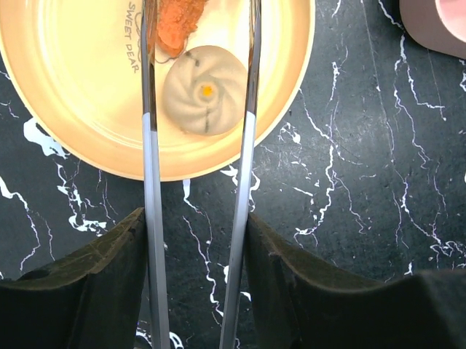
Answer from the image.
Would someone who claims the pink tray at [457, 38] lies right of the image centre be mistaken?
No.
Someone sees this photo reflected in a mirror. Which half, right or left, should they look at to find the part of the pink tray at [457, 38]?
Left.
